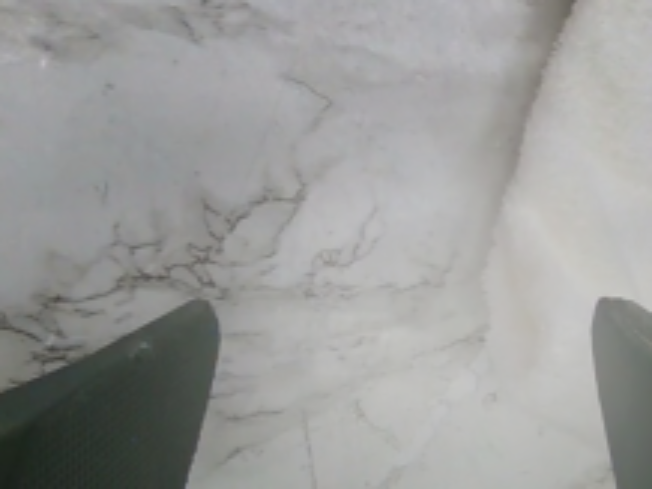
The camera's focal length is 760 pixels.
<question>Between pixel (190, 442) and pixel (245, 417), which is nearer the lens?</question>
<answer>That would be pixel (190, 442).</answer>
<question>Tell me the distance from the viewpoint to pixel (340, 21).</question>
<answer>It's about 0.228 metres away.</answer>
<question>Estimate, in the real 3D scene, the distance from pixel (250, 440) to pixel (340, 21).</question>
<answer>My estimate is 0.130 metres.</answer>
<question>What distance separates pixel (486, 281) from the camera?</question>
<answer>0.254 metres, roughly.</answer>
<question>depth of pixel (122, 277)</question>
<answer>Somewhere near 0.224 metres.</answer>
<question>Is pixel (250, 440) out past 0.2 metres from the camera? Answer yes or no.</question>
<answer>Yes.</answer>
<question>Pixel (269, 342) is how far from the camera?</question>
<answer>Looks like 0.238 metres.</answer>
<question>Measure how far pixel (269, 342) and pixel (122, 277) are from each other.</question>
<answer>That's roughly 0.047 metres.</answer>
